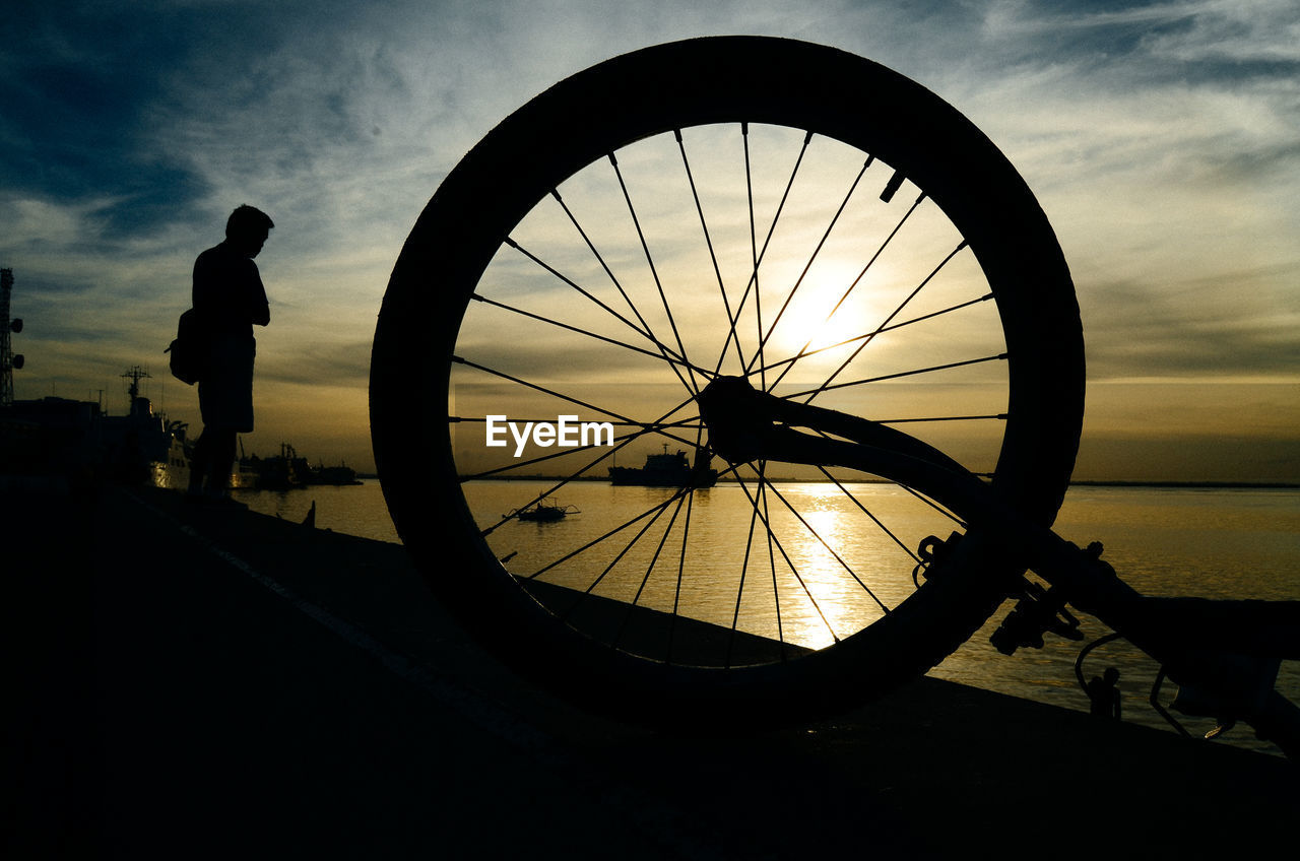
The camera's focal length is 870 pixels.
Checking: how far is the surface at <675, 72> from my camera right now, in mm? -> 2150
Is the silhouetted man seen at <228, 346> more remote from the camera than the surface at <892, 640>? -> Yes.
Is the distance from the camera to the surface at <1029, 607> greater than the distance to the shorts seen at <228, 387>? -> No.
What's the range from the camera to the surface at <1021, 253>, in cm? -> 221.8
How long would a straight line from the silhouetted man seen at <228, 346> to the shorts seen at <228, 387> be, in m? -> 0.231
